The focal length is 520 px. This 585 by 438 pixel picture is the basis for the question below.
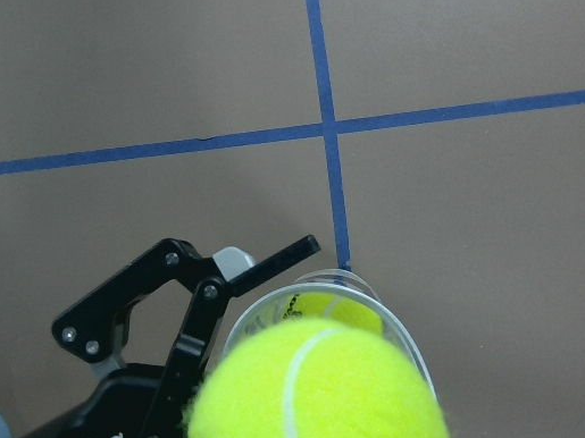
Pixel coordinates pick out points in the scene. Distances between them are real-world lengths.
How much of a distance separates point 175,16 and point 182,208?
150 millimetres

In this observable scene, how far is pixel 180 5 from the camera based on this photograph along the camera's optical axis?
40.3 cm

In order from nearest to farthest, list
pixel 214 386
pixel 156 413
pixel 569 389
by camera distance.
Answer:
1. pixel 214 386
2. pixel 156 413
3. pixel 569 389

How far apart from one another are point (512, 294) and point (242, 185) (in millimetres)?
216

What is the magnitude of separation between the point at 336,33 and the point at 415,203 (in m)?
0.143

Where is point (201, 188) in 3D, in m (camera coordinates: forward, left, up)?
(0.402, 0.070, 0.023)

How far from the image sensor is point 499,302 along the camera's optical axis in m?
0.394

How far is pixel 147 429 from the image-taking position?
0.186 meters

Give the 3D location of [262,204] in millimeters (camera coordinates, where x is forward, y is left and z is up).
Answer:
(400, 23, 11)

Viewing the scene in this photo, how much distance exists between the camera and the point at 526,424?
39.2cm

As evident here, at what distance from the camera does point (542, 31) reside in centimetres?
39.4

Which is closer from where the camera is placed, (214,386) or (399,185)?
(214,386)

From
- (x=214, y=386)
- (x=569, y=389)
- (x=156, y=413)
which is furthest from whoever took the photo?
(x=569, y=389)

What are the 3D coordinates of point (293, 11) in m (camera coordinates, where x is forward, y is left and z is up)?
(0.400, -0.001, 0.159)

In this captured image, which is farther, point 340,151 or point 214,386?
point 340,151

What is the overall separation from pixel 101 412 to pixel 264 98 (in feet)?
0.896

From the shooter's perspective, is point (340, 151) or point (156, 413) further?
point (340, 151)

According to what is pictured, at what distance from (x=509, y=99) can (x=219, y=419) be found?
34.7 cm

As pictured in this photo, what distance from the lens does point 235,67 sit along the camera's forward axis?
40.2 cm

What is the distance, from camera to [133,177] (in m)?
0.404

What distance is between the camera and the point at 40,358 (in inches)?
15.99

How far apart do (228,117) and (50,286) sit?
7.61 inches

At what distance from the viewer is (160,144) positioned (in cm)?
40.3
